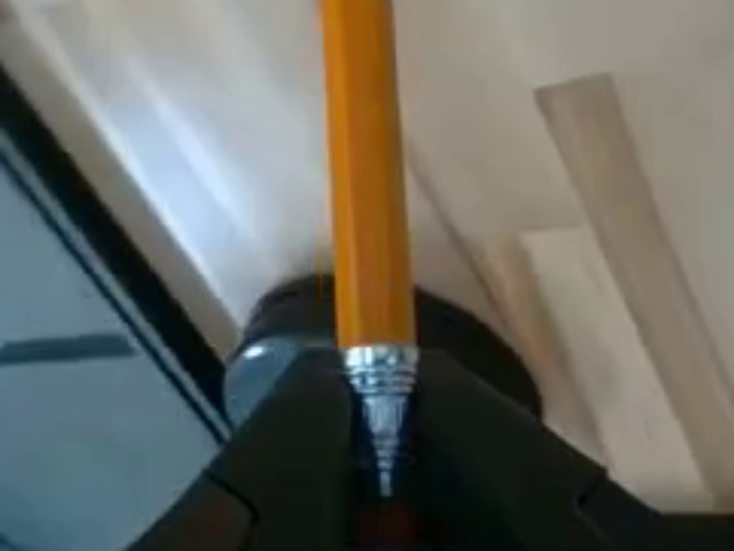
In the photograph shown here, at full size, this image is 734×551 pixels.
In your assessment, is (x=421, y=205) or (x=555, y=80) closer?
(x=555, y=80)

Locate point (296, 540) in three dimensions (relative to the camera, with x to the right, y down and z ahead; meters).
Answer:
(-0.005, 0.017, 0.066)

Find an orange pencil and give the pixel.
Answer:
(348,28)

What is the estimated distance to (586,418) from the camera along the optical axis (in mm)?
388

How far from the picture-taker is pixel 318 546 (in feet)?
0.214

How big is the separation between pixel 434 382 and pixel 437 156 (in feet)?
0.753

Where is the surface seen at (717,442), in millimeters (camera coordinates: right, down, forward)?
(126, 60, 373)

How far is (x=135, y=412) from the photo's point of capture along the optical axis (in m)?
2.267

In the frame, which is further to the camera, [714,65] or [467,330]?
[467,330]

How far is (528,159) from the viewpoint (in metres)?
0.310

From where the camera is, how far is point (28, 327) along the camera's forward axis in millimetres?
2179

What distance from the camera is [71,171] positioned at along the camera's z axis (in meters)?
0.379

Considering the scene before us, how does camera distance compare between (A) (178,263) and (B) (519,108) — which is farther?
(A) (178,263)

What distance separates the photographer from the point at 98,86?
0.346 metres

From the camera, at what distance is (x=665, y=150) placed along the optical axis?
0.291 m

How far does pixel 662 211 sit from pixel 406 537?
23.8 centimetres

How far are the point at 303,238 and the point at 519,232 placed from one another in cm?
8.2

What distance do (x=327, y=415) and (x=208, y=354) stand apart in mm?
354
